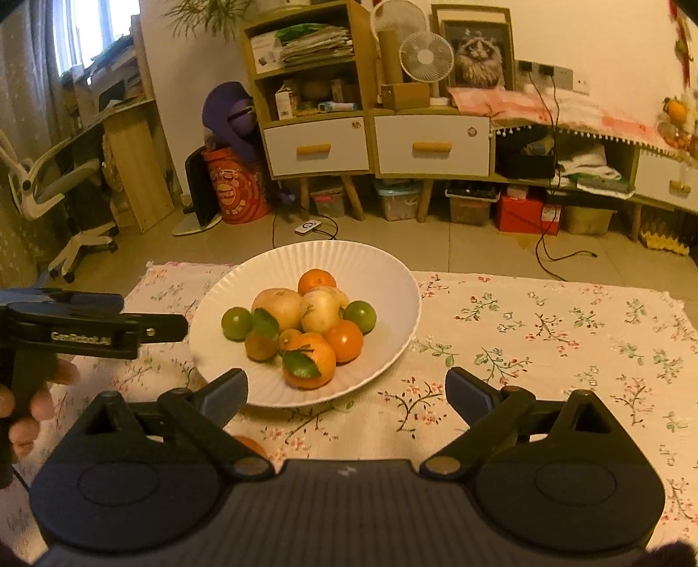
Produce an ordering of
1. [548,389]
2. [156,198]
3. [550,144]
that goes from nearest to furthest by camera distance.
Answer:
[548,389]
[550,144]
[156,198]

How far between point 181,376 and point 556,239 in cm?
113.7

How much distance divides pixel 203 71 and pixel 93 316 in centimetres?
156.4

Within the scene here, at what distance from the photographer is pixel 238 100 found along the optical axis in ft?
3.464

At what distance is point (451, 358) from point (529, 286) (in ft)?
0.472

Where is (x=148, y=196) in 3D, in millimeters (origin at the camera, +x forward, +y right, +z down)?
(1504, -1104, -561)

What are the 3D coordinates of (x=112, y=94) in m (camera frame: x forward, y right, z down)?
(1.345, -1.491, -1.288)

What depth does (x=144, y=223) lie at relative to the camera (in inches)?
59.64

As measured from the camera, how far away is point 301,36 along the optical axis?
0.774 meters

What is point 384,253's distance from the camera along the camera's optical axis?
1.088 ft

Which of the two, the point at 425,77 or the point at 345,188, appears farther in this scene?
the point at 345,188

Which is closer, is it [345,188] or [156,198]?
[345,188]

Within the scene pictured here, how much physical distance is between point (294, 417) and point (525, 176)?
0.992 m

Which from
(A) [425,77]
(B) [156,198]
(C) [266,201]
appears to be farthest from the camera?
(B) [156,198]

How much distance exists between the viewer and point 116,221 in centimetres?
152.9

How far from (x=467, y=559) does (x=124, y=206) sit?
6.450 feet

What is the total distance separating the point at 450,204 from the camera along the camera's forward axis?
1068mm

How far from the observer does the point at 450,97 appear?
896mm

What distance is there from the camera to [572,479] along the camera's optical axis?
0.134 feet

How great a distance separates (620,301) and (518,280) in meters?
0.136

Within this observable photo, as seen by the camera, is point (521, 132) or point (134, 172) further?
point (134, 172)

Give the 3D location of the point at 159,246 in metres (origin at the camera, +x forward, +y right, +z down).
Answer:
(1.337, -0.879, -0.238)

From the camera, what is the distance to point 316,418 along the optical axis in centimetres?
24.1
